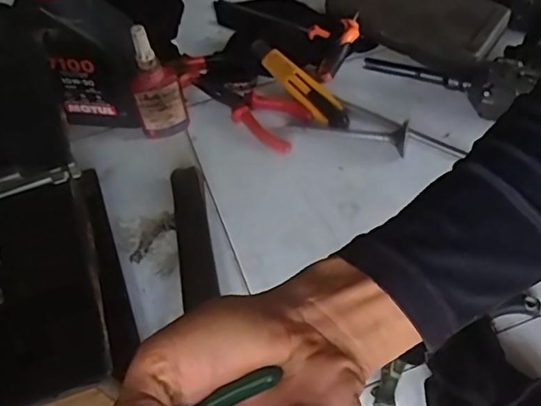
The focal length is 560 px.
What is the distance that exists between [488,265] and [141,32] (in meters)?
0.425

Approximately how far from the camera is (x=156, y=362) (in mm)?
222

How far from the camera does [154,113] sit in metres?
0.639

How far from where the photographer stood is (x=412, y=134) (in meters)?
0.639

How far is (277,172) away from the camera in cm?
64.7

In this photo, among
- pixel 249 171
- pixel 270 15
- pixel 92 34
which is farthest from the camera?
pixel 270 15

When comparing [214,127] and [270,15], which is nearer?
[214,127]

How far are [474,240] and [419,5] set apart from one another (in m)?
0.536

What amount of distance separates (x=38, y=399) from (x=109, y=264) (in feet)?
0.805

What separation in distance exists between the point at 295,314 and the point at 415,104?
51.6 cm

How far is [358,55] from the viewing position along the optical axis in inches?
28.98

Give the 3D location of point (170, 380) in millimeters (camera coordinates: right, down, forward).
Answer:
(-39, 70, 220)

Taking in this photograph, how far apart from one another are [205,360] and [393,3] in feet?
2.044

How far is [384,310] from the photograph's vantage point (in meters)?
0.254

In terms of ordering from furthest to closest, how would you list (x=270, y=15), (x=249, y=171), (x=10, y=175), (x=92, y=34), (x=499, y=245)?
(x=270, y=15) → (x=249, y=171) → (x=92, y=34) → (x=10, y=175) → (x=499, y=245)

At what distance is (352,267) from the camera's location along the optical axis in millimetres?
266

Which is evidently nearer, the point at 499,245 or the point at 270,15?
the point at 499,245

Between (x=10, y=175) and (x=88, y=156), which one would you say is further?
(x=88, y=156)

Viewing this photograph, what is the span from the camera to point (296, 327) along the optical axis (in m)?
0.238

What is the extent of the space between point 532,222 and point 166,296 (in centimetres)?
38.9

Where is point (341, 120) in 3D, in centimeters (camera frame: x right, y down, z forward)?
(8.5, -9.7, 66.3)

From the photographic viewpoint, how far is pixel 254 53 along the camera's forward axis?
0.734 metres

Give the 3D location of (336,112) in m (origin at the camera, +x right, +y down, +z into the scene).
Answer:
(0.080, -0.107, 0.667)
